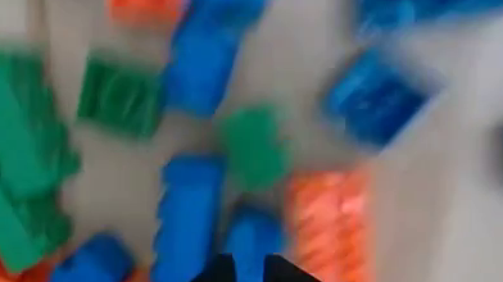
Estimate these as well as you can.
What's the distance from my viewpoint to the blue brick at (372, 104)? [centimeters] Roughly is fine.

16 cm

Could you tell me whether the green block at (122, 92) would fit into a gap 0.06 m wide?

Yes

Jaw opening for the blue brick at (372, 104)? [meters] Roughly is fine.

0.03 m

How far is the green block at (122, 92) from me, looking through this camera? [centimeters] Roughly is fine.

18 cm

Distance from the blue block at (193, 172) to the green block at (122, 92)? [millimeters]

46 mm

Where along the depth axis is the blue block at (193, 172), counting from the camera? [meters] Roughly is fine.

0.17 m

